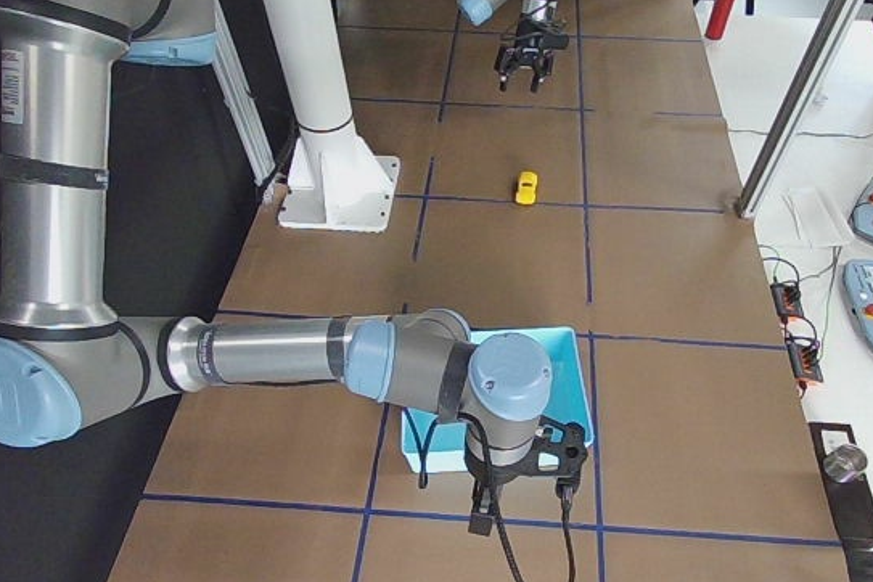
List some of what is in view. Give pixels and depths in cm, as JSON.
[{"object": "yellow beetle toy car", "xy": [528, 180], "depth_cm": 146.4}, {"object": "white paper sheet", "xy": [817, 224], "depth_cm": 156.3}, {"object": "silver metal cylinder weight", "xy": [844, 463], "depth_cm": 108.6}, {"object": "white pedestal column base", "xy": [335, 177], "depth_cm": 137.1}, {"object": "blue tape strip lengthwise", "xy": [582, 106], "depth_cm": 170.8}]
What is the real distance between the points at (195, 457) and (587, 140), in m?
1.239
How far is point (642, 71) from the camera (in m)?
1.810
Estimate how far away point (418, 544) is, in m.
0.991
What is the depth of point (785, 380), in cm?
117.8
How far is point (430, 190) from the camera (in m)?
1.498
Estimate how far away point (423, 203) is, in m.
1.470
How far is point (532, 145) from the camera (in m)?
1.602
